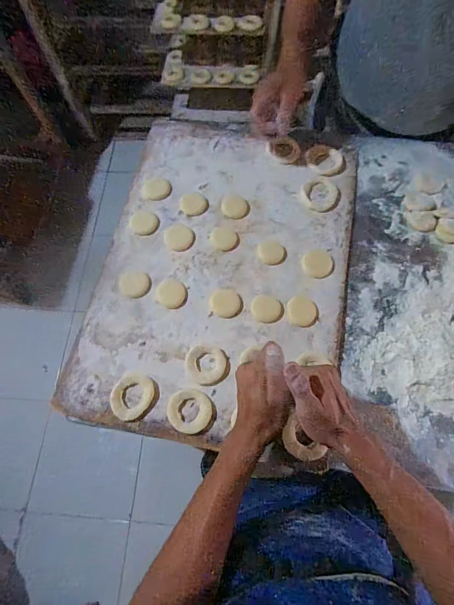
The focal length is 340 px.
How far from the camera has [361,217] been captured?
2.063 feet

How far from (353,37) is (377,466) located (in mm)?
756

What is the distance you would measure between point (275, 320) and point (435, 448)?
28.7 centimetres

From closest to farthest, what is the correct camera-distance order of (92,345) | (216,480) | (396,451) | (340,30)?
(216,480) → (396,451) → (92,345) → (340,30)

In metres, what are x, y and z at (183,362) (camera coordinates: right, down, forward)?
(-0.068, 0.094, 0.532)

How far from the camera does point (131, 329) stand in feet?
1.82

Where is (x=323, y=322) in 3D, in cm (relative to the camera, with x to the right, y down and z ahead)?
(15.6, 3.3, 55.1)

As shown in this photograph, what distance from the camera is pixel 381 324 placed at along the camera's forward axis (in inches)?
21.97

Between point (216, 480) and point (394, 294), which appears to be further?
point (394, 294)

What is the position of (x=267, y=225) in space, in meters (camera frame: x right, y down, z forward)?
(0.073, -0.138, 0.614)

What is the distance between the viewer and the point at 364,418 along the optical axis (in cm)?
50.0

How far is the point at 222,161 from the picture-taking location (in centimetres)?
67.0

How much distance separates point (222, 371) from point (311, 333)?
0.507 feet

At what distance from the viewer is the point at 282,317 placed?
1.826 feet

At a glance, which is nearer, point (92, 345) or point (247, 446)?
point (247, 446)

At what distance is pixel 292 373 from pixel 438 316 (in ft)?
1.11

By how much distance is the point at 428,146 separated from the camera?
68.7cm

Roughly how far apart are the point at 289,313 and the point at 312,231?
0.16 metres

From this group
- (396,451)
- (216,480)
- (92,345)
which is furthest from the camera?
(92,345)

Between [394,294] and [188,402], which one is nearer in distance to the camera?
[188,402]

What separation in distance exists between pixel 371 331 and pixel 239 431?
0.29 m

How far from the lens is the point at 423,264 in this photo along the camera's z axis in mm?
593

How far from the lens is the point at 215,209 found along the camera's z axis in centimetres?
63.3
